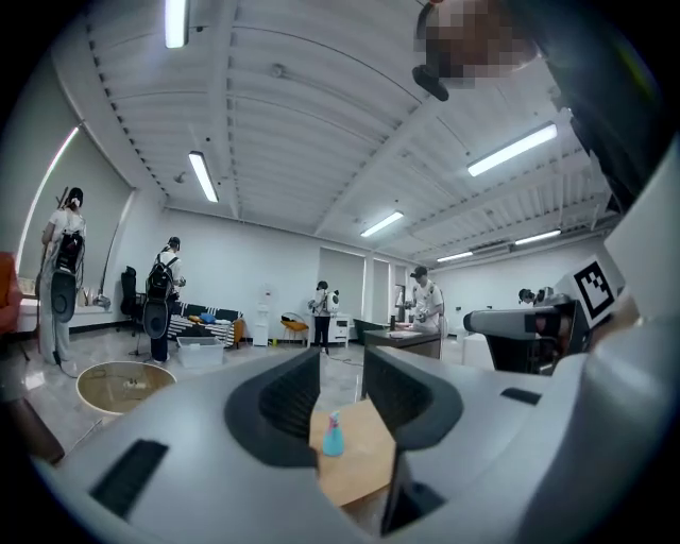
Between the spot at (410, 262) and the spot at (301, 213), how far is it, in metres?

approximately 4.24 m

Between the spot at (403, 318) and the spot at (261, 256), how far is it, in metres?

approximately 4.65 m

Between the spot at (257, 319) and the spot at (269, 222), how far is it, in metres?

approximately 2.14 m

